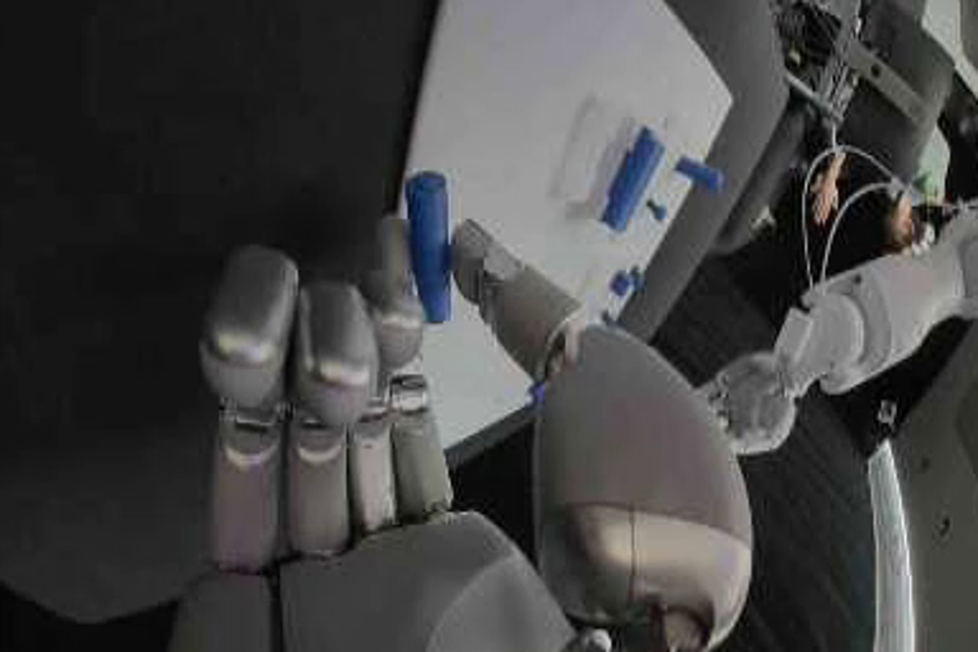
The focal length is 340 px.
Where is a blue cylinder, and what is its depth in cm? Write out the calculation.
Location: (627, 192)
Opposite edges: (609, 224), (654, 136)
Span in the image = √((654 - 609)² + (224 - 136)²) = 99 px
Real span ≈ 5.8 cm
Distance = focal length · real span / span in the image = 340 · 5.8 / 99 = 19.9 cm
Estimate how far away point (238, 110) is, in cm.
9.7
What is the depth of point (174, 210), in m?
0.101
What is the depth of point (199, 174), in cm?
10.1
